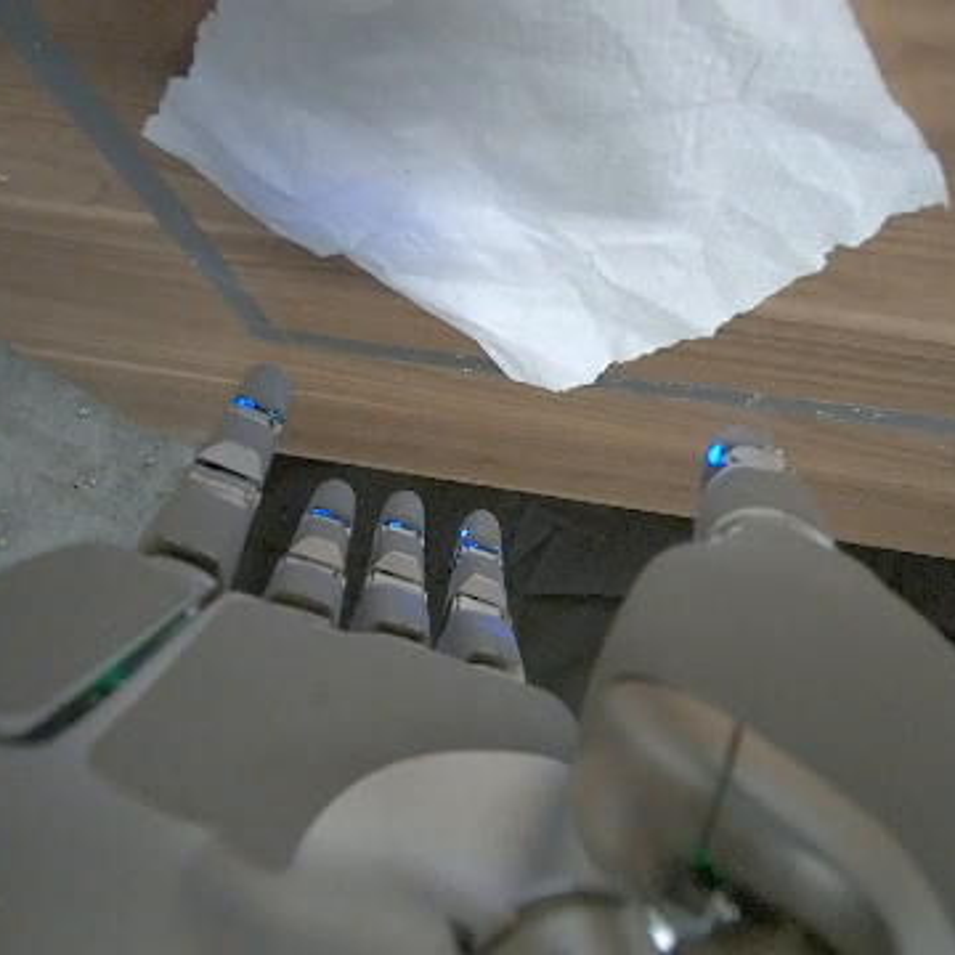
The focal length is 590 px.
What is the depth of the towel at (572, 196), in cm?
19.4
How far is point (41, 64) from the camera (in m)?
0.18
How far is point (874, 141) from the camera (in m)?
0.16
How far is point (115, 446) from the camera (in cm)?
54.4
